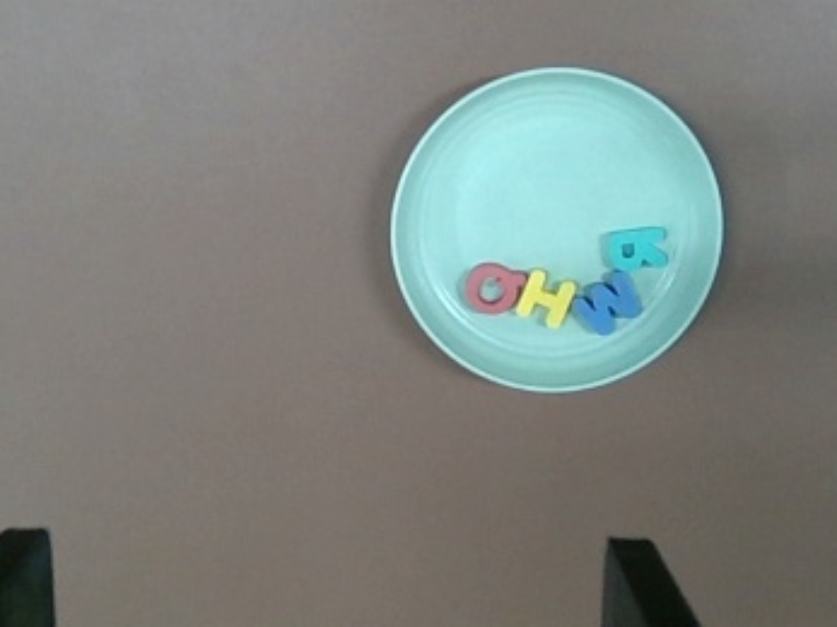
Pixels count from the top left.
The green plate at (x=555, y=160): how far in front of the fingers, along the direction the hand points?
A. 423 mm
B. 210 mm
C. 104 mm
A.
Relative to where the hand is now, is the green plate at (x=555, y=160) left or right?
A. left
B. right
B.
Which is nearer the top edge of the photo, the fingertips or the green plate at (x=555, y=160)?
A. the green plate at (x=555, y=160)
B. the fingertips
A.
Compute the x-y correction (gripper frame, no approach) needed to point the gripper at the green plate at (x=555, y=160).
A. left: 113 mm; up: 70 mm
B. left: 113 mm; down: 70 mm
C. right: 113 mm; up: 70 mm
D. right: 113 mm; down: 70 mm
C.
